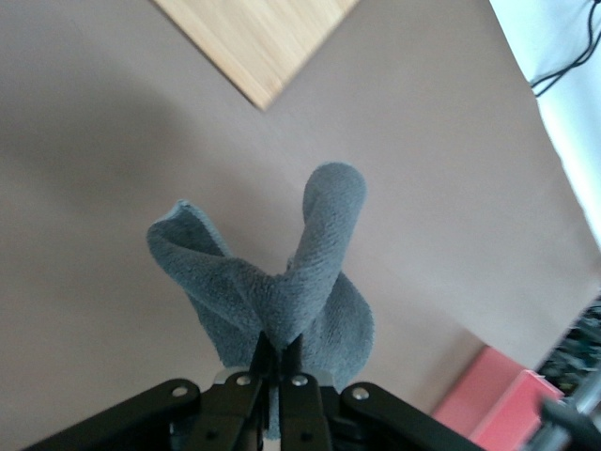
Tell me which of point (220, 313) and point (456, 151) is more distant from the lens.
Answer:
point (456, 151)
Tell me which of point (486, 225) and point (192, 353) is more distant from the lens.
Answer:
point (486, 225)
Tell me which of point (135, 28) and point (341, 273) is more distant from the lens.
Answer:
point (135, 28)
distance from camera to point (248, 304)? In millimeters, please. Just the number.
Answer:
152
